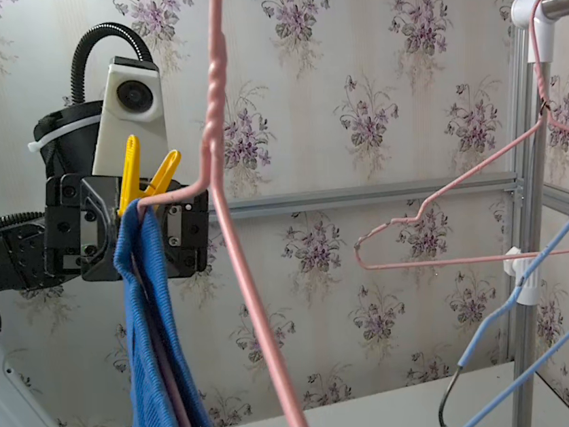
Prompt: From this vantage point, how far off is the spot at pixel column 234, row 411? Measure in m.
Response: 0.990

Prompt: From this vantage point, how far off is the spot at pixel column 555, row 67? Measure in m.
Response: 0.762

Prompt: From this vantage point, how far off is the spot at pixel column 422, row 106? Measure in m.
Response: 0.863

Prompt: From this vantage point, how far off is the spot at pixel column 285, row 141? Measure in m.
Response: 0.873

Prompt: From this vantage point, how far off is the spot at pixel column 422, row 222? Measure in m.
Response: 0.919

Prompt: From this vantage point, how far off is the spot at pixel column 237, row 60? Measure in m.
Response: 0.840

